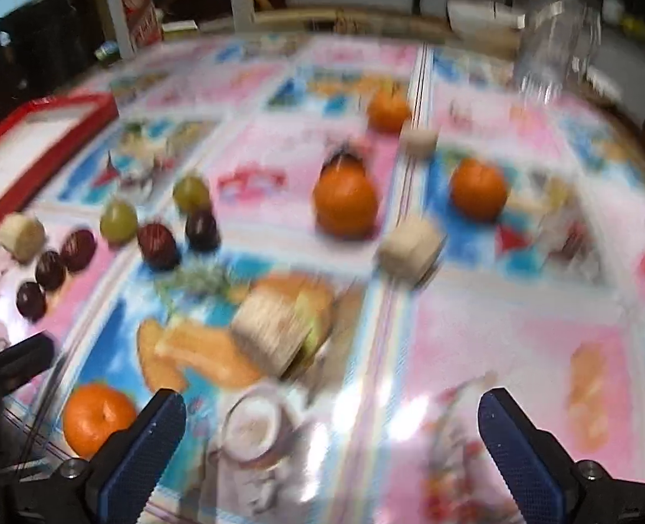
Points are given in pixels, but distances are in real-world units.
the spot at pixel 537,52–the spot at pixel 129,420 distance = 55.1 cm.
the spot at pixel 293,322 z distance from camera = 13.7 cm.
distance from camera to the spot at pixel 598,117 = 35.1 cm.
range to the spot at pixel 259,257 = 19.0 cm.
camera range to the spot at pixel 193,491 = 11.4 cm.
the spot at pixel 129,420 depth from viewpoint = 11.6 cm.
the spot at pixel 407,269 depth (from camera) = 16.7 cm.
